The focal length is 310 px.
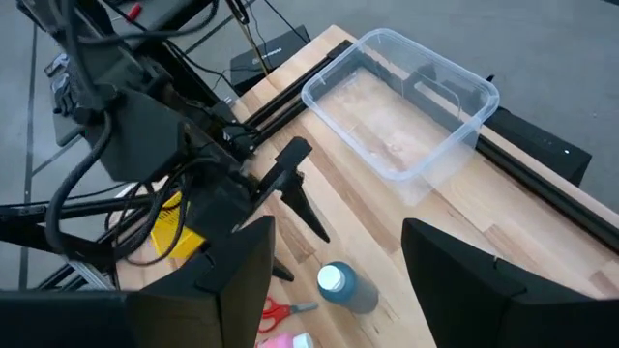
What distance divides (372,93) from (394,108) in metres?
0.067

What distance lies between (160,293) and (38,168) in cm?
357.3

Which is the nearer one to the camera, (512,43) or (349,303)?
(349,303)

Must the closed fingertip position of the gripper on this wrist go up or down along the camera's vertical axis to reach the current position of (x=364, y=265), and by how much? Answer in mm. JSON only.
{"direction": "down", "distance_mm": 126}

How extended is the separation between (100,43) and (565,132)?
164.1cm

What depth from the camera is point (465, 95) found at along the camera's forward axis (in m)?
0.455

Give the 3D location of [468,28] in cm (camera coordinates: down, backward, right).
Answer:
(-83.9, -177.1, 89.7)

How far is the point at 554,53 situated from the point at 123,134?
1918 mm

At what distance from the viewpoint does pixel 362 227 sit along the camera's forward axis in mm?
542

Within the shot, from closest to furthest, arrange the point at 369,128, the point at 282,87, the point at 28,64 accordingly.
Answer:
the point at 369,128 → the point at 282,87 → the point at 28,64

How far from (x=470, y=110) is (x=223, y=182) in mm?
382

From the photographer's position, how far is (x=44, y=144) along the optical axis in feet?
9.471

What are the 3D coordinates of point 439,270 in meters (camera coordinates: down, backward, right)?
(0.024, -0.080, 0.033)

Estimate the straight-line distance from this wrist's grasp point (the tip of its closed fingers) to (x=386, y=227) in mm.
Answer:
437

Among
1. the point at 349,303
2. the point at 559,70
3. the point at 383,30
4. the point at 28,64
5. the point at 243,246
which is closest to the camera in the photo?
the point at 243,246

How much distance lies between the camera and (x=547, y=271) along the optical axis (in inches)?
16.44

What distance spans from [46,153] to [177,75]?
267.1 centimetres

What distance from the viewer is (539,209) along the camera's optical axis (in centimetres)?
45.4

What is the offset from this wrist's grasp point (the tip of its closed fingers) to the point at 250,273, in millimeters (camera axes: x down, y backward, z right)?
(5, 32, -25)

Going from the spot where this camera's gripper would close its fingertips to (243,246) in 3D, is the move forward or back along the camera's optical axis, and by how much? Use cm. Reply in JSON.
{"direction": "back", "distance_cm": 2.9}

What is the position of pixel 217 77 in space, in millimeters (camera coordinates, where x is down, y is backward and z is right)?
(-706, -2248, -671)

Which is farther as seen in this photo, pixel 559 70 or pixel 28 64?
pixel 28 64

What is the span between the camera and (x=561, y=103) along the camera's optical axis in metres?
1.384

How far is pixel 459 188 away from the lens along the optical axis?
51.0 centimetres

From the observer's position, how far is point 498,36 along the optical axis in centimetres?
167.3

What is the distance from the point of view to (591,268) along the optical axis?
0.402 m

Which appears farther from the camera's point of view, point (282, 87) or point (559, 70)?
point (559, 70)
